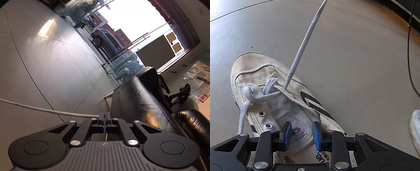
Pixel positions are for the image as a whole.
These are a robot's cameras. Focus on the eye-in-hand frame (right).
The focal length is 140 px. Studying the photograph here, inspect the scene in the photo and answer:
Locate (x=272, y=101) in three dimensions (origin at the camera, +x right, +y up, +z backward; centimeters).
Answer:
(-5.0, -1.9, -15.8)

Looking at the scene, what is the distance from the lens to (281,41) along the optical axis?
30.0 cm

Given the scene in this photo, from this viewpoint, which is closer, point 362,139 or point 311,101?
point 362,139

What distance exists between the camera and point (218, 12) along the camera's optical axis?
0.351m

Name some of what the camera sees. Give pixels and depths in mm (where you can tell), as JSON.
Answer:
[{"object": "floor", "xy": [356, 51], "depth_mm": 326}, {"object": "taut lace", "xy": [312, 23]}]

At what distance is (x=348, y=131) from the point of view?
8.57 inches

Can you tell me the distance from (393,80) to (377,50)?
96 mm

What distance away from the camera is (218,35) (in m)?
0.286

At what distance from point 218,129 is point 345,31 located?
0.377m

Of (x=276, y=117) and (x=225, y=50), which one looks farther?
(x=225, y=50)

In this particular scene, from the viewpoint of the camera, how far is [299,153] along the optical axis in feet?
0.479

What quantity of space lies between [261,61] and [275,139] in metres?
0.131

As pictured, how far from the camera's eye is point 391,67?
0.323 m

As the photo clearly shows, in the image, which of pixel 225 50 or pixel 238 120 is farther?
pixel 225 50

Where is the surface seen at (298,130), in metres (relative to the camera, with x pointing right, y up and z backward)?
(-0.019, -0.052, -0.154)

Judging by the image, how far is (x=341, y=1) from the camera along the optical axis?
0.497 meters

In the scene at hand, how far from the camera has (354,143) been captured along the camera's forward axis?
0.091 m

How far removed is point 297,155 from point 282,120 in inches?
1.75
